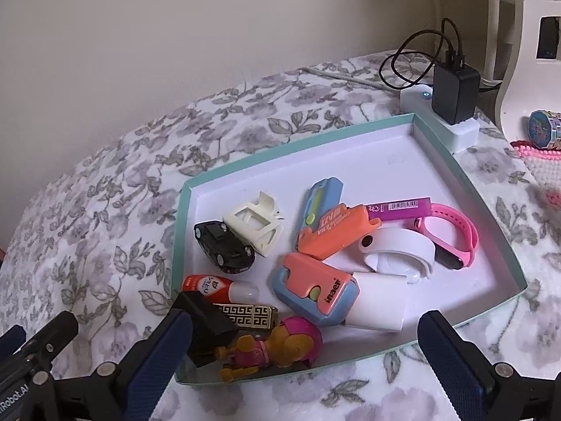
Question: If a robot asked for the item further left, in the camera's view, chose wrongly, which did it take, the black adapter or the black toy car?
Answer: The black adapter

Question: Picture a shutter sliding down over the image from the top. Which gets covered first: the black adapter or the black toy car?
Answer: The black adapter

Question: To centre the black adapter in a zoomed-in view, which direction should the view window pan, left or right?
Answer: Right

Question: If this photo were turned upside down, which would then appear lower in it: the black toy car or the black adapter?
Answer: The black adapter

